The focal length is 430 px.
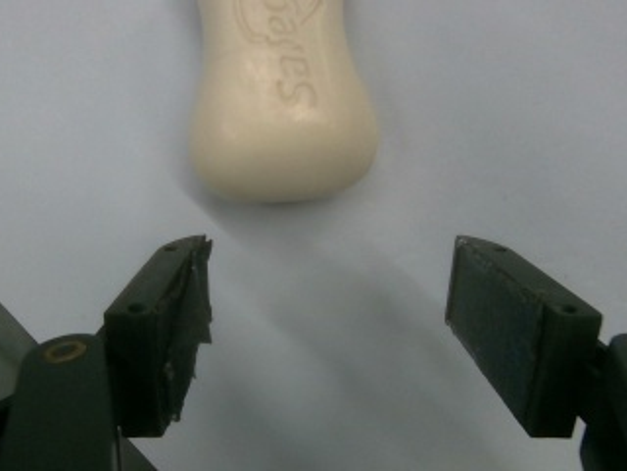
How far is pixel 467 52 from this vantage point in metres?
0.137

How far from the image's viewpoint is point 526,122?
136 mm

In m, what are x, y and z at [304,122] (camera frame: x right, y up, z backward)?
(-0.002, 0.029, -0.109)

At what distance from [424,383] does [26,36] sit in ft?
0.566

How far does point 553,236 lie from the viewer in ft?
0.441

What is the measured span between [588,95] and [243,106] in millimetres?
108

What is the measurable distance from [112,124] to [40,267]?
53mm

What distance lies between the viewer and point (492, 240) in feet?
0.443

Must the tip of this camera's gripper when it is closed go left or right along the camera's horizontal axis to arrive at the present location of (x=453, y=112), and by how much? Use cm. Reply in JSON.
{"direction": "right", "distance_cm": 4.2}

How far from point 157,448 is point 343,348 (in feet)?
0.219

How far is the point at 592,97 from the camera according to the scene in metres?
0.137

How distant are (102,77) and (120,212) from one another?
4.6 centimetres

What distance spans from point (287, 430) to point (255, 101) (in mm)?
98

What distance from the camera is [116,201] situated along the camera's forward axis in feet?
0.440

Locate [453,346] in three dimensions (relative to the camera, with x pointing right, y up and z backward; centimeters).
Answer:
(4.3, -3.4, -13.3)

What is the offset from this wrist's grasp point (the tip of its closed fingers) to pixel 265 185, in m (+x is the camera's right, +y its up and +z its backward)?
(-0.015, 0.020, -0.001)

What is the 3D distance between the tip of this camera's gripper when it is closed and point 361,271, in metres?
0.025

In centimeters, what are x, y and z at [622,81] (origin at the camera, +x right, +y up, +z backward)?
(9.5, 4.8, -13.7)

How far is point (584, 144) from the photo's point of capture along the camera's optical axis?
136 millimetres

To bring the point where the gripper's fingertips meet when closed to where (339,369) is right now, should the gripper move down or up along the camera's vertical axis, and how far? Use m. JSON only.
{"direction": "down", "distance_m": 0.035}

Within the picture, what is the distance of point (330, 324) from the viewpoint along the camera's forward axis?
13.3 centimetres

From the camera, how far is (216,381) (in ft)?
0.433
